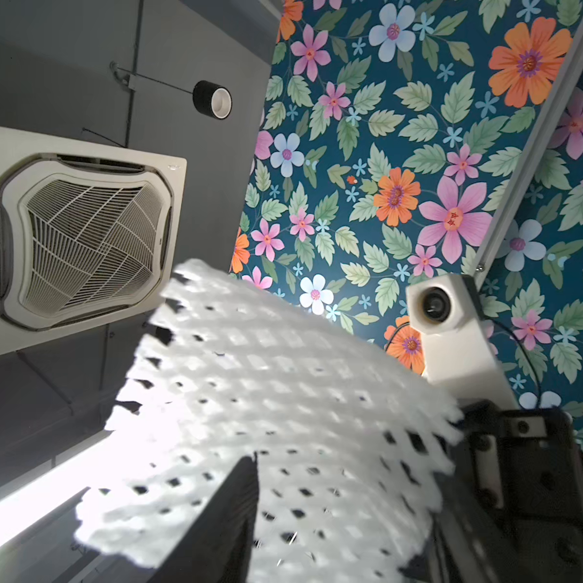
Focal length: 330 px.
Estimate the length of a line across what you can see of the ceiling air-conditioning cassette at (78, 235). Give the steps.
Actual size ~ 88.9 cm
Edges: (74, 140), (82, 330)
Size in pixels = sqrt((82 - 74)**2 + (330 - 140)**2) = 190 px
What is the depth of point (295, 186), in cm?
71.7
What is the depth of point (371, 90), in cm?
62.1
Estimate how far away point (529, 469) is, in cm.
16.9
